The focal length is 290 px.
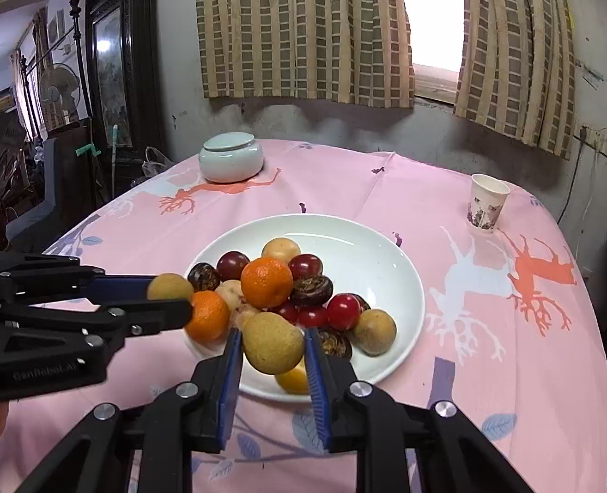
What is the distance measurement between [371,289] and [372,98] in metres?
0.83

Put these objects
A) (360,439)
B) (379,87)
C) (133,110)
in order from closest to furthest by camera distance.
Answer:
(360,439)
(379,87)
(133,110)

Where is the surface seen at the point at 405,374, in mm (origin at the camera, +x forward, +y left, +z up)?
(233, -97, -117)

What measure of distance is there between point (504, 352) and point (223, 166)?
1.813ft

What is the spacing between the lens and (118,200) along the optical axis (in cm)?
50.2

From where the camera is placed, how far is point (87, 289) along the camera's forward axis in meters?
0.13

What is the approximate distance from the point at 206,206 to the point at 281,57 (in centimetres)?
88.5

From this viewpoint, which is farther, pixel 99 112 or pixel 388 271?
pixel 99 112

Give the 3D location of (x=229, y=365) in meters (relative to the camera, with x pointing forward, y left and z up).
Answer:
(0.091, 0.026, -0.042)

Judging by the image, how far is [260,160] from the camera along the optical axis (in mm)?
578

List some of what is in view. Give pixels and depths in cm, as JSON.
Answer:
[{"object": "tan fruit", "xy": [272, 342], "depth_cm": 10.9}, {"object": "plate", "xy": [390, 258], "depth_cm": 32.9}]

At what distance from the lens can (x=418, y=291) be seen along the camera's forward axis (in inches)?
10.88

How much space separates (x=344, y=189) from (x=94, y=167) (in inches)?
67.38

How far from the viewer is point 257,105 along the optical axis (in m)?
1.18

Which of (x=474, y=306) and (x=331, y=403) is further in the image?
(x=474, y=306)

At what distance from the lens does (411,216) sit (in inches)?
17.58

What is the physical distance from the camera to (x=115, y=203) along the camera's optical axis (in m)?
0.49

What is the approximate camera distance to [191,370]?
23.6 centimetres
